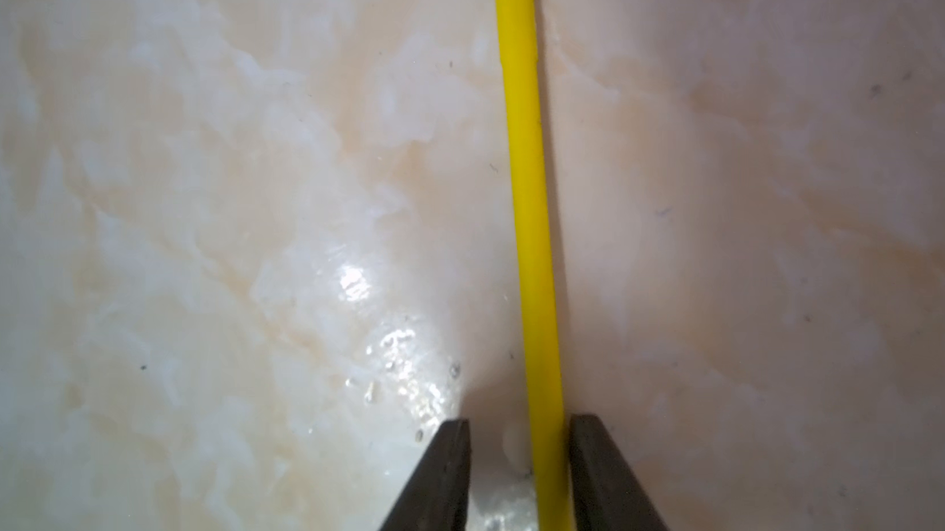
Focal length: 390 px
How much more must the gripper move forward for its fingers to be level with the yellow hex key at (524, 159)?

~1 inch.

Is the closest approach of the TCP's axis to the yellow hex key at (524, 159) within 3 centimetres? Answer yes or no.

No.

